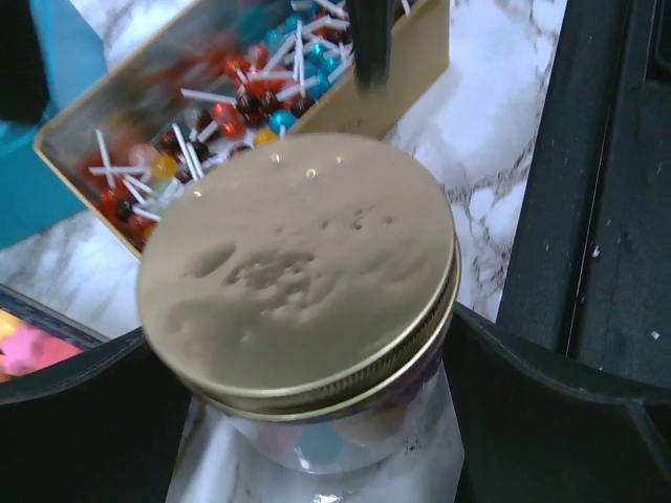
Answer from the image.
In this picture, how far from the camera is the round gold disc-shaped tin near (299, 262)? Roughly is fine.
10 centimeters

